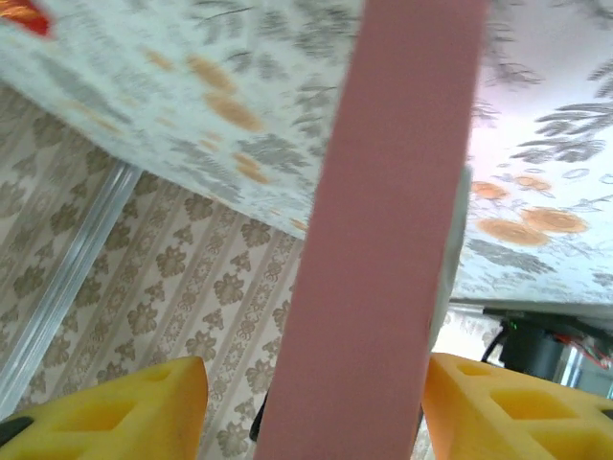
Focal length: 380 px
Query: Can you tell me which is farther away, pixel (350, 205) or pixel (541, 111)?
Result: Pixel (541, 111).
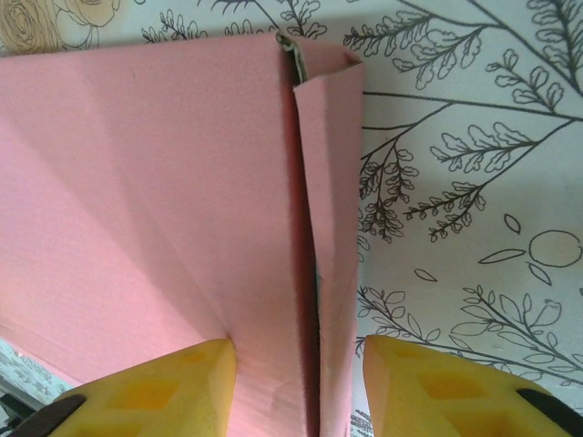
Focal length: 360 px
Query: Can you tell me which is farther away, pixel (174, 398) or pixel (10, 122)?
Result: Pixel (10, 122).
